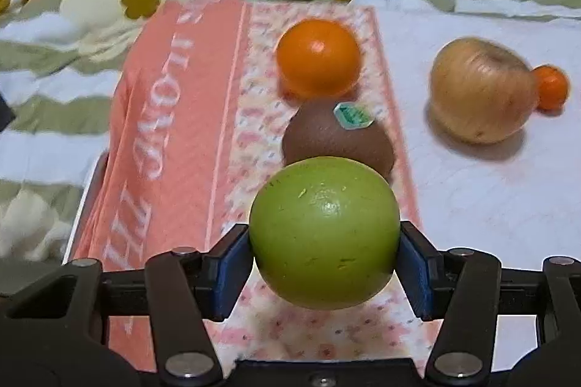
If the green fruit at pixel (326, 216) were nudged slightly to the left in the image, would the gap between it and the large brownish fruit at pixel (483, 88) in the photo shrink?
no
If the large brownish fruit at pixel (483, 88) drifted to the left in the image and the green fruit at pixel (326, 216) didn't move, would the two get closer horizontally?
yes
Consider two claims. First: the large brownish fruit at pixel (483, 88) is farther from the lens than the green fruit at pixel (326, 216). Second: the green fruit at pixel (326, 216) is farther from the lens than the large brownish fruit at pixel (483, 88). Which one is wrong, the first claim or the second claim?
the second claim
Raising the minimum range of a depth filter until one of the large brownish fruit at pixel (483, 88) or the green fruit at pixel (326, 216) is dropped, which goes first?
the green fruit
